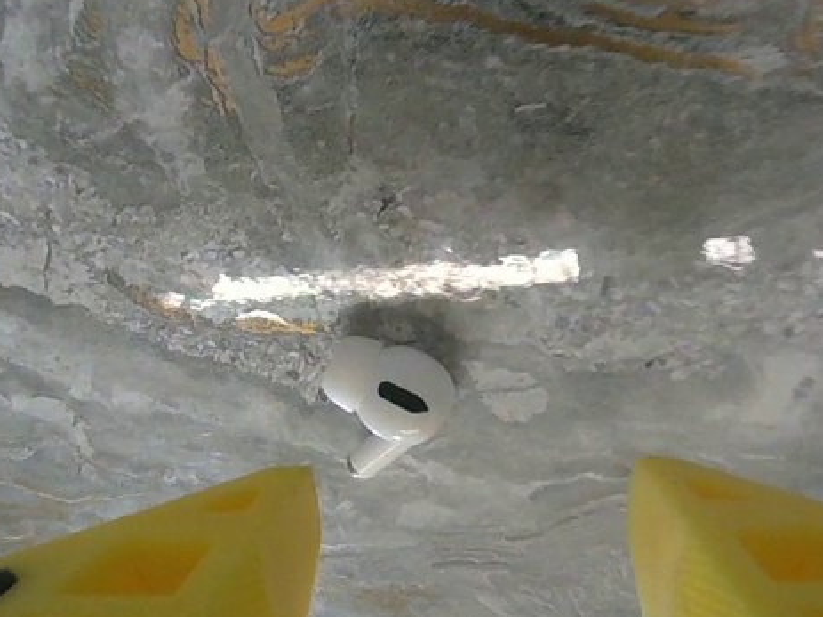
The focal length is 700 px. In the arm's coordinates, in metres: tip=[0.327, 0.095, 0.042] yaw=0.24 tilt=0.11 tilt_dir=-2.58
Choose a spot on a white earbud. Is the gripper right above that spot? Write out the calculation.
White earbud: pixel (399, 390)
Spot straight below the gripper: (489, 356)
Error right in the picture ≈ -0.014 m
Error up in the picture ≈ 0.002 m
Picture right, in the arm's axes = (cos(yaw), sin(yaw)) = (cos(0.24), sin(0.24)) = (0.971, 0.238)
Picture up, in the arm's axes = (-sin(yaw), cos(yaw)) = (-0.238, 0.971)
Move = error right * picture right + error up * picture up = -0.014 * (0.971, 0.238) + 0.002 * (-0.238, 0.971) = (-0.014, -0.001) m
New position = tip + move = (0.327, 0.095) + (-0.014, -0.001) = (0.313, 0.094) m
Length of the move = sqrt((-0.014)^2 + (-0.001)^2) = 0.014 m
Lined up (within 0.02 m)? 0.014 < 0.02, so yes
